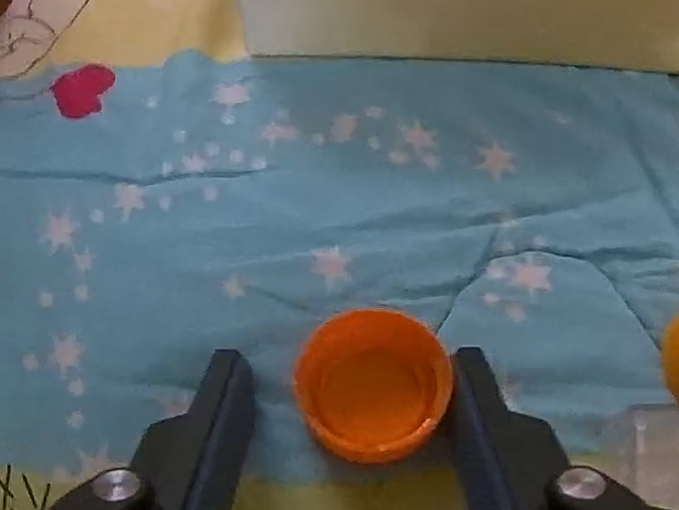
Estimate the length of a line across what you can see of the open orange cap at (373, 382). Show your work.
Real size: about 3.0 cm
Endpoints: (373, 309), (373, 465)
Size in pixels = 465 - 309 = 156 px
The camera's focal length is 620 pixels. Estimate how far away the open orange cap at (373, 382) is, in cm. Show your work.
Depth = focal length * real size / size in pixels = 620 * 3.0 / 156 = 11.9 cm
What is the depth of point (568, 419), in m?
0.12
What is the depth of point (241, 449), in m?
0.10
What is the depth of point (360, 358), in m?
0.12
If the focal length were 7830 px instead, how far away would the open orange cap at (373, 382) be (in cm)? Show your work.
Depth = focal length * real size / size in pixels = 7830 * 3.0 / 156 = 150.6 cm
